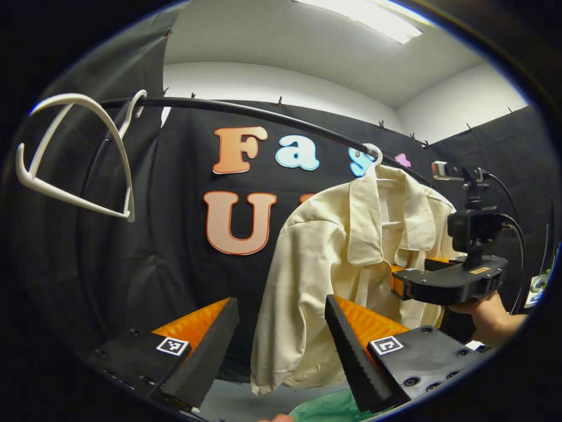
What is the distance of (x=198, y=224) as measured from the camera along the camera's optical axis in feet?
2.607

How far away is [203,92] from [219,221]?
1211 millimetres

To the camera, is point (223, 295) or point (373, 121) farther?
point (373, 121)

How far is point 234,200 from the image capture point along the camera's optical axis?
2.761 feet

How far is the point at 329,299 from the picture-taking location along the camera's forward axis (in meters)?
0.138

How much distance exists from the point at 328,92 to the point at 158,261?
7.071 ft

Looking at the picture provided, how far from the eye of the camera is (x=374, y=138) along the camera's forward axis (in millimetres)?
1088

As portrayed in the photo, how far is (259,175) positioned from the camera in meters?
0.899

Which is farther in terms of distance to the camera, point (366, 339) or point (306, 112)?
point (306, 112)

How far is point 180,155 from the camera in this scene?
82.9 cm

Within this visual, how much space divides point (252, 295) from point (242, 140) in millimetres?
893

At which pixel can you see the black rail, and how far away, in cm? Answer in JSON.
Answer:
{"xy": [259, 114], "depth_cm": 25.5}

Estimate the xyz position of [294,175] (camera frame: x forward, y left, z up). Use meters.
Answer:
(0.933, -0.070, 0.204)

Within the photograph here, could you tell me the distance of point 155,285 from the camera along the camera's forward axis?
0.612 meters

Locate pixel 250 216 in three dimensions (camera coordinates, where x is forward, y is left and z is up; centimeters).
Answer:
(84.8, 14.1, -2.9)

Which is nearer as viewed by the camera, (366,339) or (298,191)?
(366,339)

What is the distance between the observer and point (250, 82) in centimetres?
128.4

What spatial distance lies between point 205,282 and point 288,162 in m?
0.788
